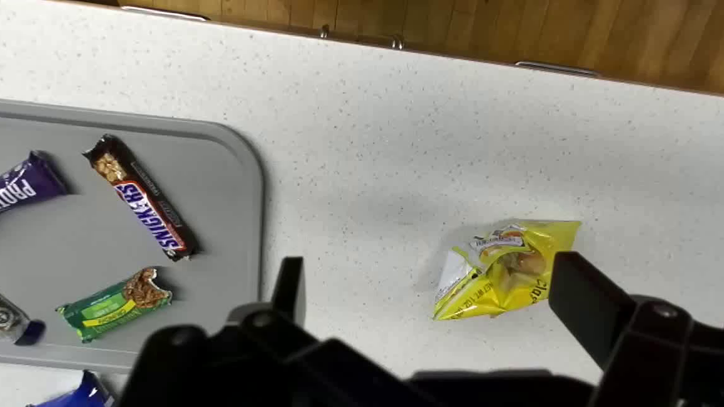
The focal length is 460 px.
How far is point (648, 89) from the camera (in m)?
0.40
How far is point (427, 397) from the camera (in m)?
0.08
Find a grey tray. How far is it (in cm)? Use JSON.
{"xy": [231, 188], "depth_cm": 44.8}
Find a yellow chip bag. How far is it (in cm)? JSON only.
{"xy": [500, 269], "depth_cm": 40.2}
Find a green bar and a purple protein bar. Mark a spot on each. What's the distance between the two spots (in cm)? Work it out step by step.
Green bar: at (115, 304), depth ~ 47.6 cm
Purple protein bar: at (5, 195), depth ~ 42.5 cm
Gap in the image plane ~ 13.4 cm
Depth gap = 47.6 - 42.5 = 5.1 cm
Straight-line distance = sqrt(gap in the image plane**2 + depth gap**2) = sqrt(13.4**2 + 5.1**2) = 14.3 cm
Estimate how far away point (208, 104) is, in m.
0.41
